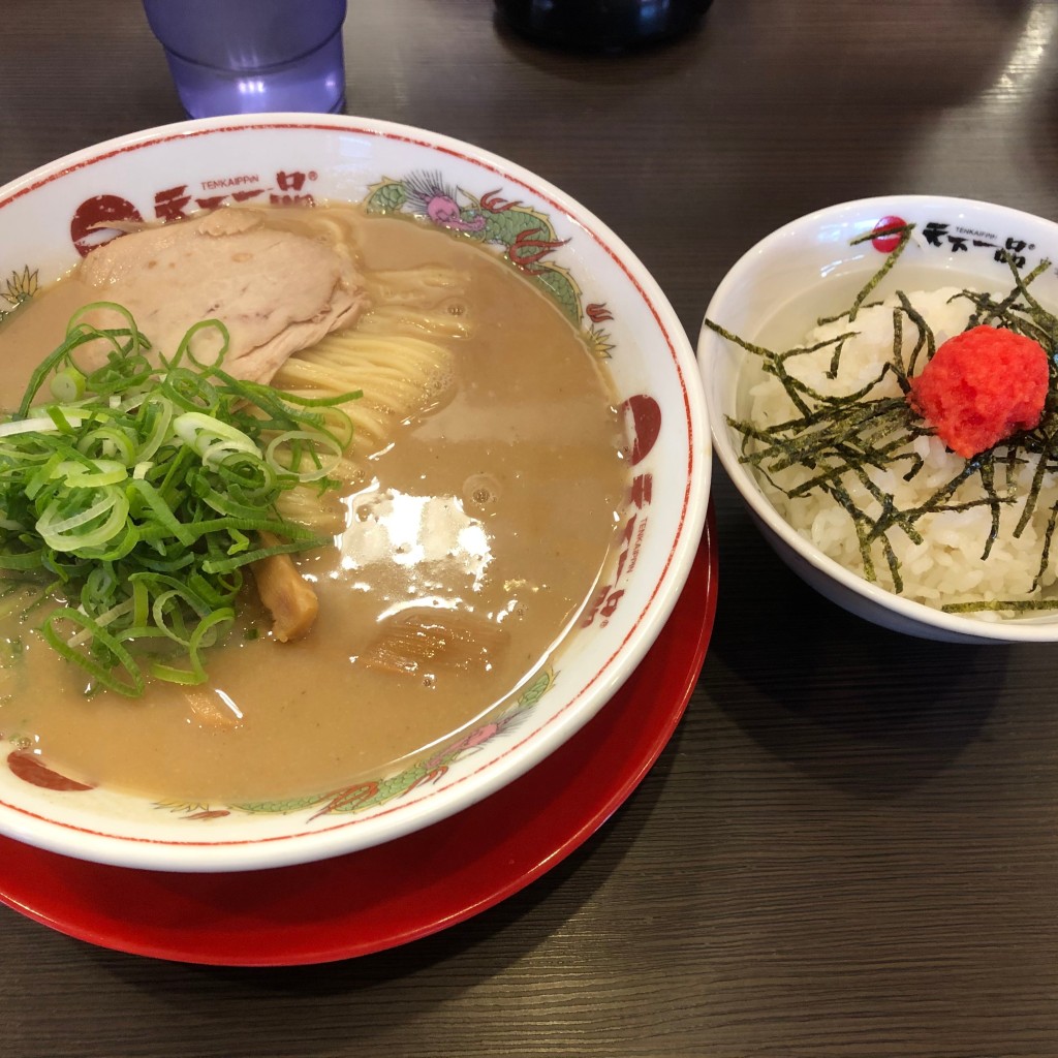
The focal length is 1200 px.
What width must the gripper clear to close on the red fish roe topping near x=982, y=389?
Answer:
Approx. 0.035 metres
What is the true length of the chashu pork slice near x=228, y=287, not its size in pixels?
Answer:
Approx. 0.081 metres
